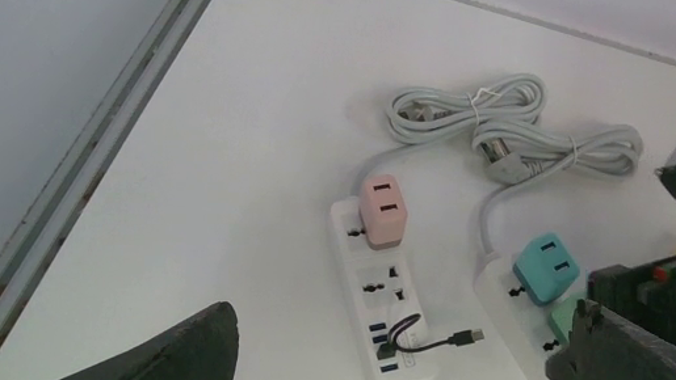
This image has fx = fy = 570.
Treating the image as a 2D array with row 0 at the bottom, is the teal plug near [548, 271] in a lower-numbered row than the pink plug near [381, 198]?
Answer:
yes
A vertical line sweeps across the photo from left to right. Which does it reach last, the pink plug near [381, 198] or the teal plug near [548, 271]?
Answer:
the teal plug
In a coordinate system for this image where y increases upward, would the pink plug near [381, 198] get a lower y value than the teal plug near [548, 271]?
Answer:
no
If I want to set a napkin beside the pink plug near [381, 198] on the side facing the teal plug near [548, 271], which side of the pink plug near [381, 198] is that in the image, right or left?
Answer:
right
